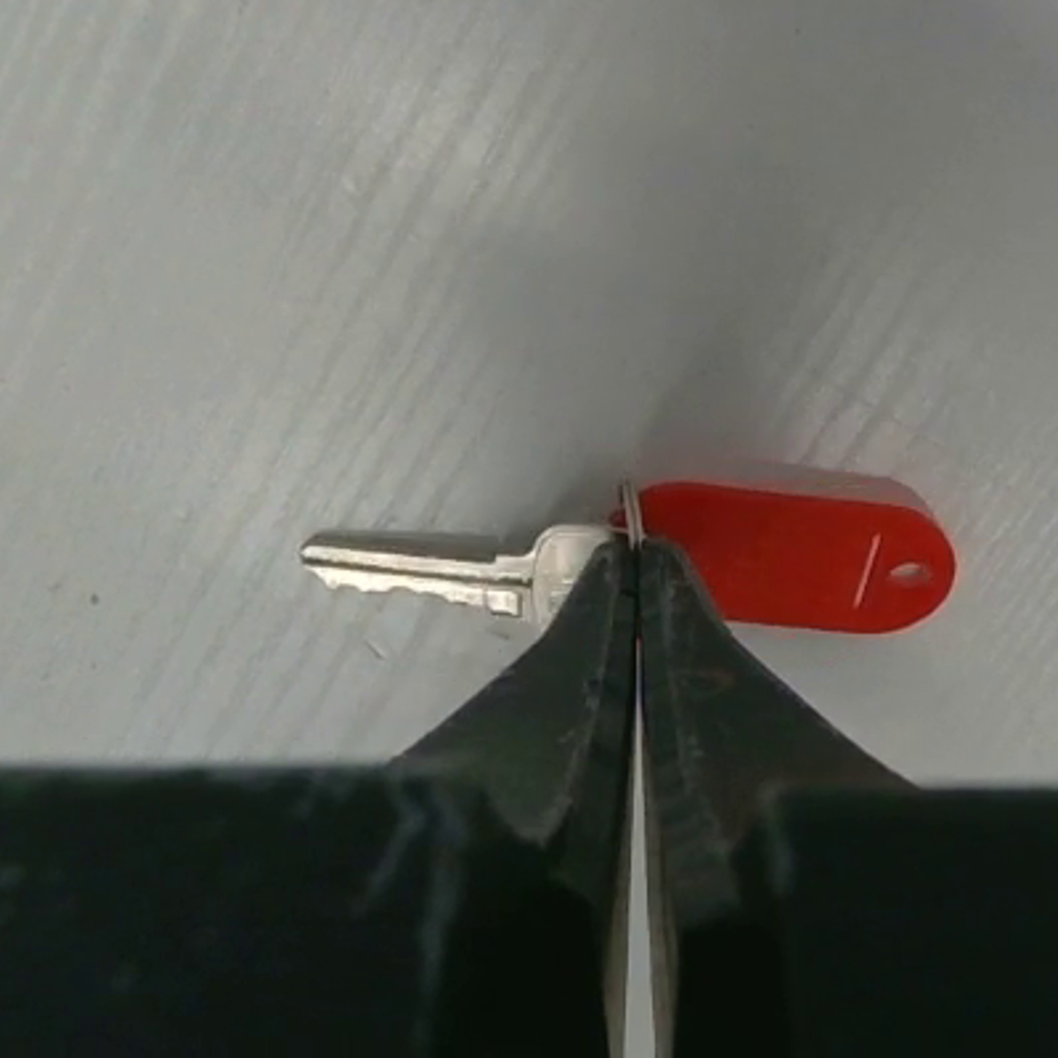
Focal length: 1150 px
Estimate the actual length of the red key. 4.2 centimetres
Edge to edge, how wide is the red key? 2.2 centimetres
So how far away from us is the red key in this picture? 15.6 centimetres
